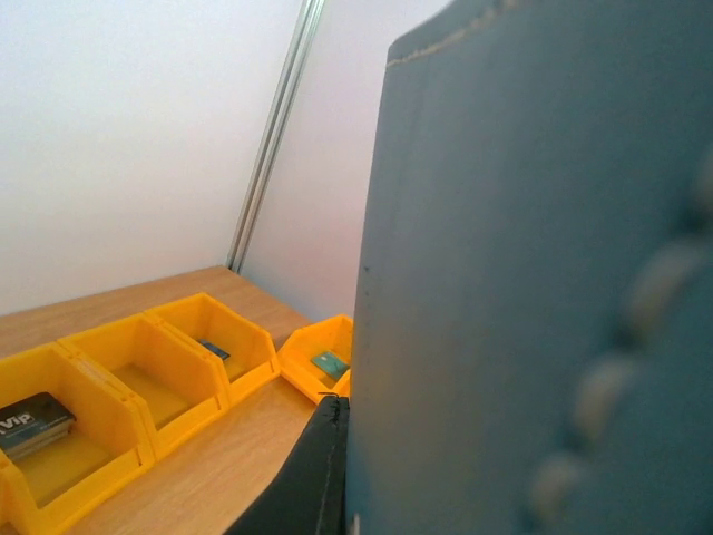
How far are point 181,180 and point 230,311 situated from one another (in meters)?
0.269

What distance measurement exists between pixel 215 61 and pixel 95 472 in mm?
620

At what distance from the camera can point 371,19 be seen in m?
0.801

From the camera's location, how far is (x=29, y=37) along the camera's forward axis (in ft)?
1.610

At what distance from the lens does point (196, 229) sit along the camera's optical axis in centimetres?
87.9

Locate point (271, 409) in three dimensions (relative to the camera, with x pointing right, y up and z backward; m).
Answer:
(-0.119, -0.212, -0.634)

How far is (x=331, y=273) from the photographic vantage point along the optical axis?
925 mm

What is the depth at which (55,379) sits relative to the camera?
1.608 feet

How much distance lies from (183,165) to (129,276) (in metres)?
0.223

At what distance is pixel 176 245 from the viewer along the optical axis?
851mm

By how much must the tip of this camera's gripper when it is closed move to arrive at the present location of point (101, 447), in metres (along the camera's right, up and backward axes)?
(-0.278, -0.169, -0.383)

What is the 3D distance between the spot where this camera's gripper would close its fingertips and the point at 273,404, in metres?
0.591

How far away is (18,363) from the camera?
1.498 ft

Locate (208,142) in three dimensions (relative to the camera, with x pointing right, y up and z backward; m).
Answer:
(-0.264, 0.224, -0.796)

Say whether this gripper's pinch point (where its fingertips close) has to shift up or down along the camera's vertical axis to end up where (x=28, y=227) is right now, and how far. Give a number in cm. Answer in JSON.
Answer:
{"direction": "up", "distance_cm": 8.3}

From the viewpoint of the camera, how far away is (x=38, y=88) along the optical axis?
523mm

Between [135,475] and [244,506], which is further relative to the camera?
[244,506]

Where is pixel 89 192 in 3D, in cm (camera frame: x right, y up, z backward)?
(-39.1, 10.7, -64.3)

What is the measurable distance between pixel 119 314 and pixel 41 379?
230 mm

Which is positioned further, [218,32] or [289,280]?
[289,280]

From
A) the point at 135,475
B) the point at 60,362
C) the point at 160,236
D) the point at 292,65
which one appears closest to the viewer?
the point at 135,475

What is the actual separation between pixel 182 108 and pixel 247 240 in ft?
1.164

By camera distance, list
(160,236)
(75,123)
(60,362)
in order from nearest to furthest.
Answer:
(60,362) < (75,123) < (160,236)

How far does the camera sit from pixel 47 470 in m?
0.439

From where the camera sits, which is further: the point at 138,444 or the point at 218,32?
the point at 218,32

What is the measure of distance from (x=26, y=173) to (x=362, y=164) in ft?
1.770
